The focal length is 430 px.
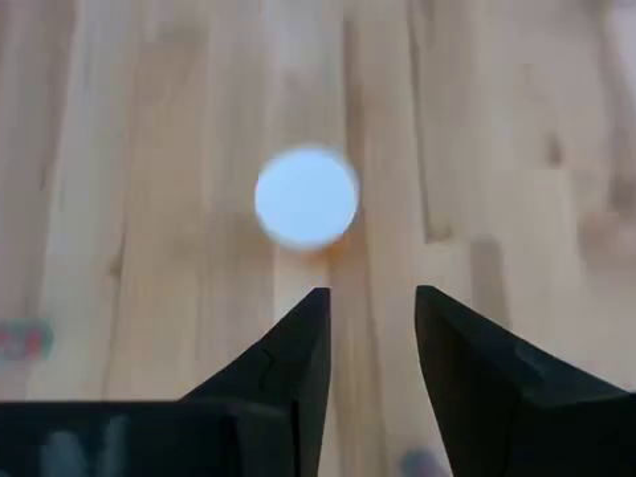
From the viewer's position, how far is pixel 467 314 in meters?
0.087

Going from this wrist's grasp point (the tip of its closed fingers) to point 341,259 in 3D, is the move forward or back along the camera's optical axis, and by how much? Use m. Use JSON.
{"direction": "forward", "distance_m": 0.138}

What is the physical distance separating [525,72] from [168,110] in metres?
0.226

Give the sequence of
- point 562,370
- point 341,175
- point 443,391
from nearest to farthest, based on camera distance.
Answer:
1. point 562,370
2. point 443,391
3. point 341,175

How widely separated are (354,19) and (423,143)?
0.321 feet

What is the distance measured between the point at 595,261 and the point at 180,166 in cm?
24.9

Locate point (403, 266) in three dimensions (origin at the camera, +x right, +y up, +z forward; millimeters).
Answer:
(49, -16, 243)

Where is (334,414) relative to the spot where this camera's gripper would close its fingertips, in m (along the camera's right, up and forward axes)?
(-0.007, -0.075, 0.119)

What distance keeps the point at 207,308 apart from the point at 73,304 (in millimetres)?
76

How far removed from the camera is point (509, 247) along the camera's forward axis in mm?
242

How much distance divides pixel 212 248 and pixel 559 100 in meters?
0.231

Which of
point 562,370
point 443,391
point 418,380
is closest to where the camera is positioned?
point 562,370

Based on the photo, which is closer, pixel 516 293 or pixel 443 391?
pixel 443 391

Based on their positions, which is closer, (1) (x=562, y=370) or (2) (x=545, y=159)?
(1) (x=562, y=370)

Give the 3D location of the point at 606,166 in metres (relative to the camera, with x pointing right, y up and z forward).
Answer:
(0.174, 0.044, 0.250)

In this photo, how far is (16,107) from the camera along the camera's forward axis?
0.280m

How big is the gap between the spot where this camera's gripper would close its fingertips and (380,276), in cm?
13.6

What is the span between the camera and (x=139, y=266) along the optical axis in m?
0.252

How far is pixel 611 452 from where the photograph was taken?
0.134ft

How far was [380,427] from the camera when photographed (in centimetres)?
22.5

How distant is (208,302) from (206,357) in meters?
0.029

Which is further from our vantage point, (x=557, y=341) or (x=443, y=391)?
(x=557, y=341)

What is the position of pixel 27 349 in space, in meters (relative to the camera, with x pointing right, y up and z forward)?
(-0.149, -0.057, 0.228)

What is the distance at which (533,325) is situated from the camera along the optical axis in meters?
0.232

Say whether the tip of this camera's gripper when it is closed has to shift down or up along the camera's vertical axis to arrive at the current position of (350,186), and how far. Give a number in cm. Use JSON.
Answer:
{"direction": "up", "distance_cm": 4.0}

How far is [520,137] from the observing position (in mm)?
257

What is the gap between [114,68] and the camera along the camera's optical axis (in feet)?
0.926
